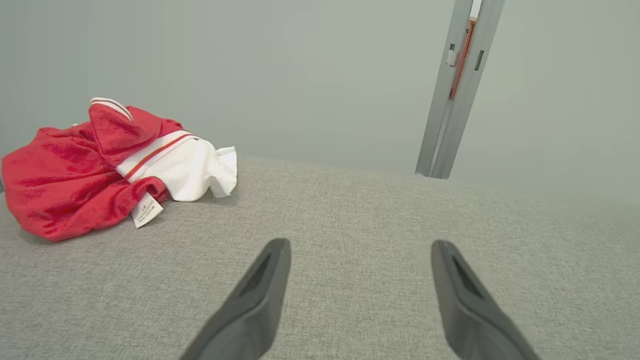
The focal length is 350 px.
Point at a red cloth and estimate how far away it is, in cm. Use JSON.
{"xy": [70, 195], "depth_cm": 27.0}
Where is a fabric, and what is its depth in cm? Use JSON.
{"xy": [44, 328], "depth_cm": 20.4}
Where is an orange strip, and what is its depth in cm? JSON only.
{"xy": [165, 147], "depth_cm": 35.6}
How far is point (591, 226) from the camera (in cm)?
38.8
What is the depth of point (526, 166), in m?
0.755
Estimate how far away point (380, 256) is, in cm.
28.9
